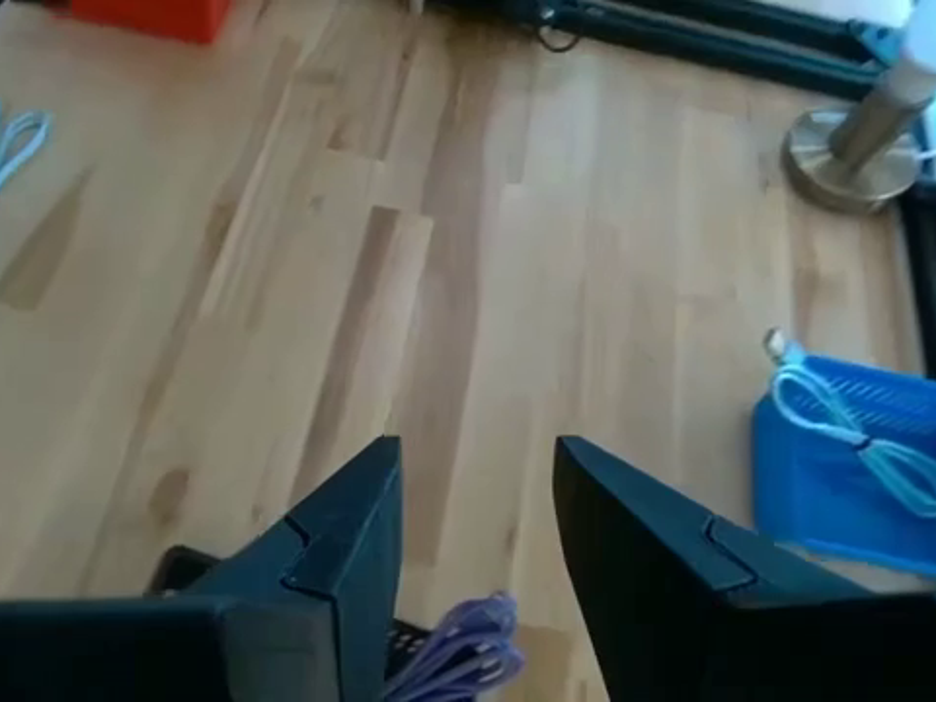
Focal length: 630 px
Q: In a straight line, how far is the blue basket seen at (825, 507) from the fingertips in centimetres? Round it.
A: 38
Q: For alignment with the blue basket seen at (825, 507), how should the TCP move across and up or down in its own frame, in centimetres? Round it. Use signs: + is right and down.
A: (24, 17)
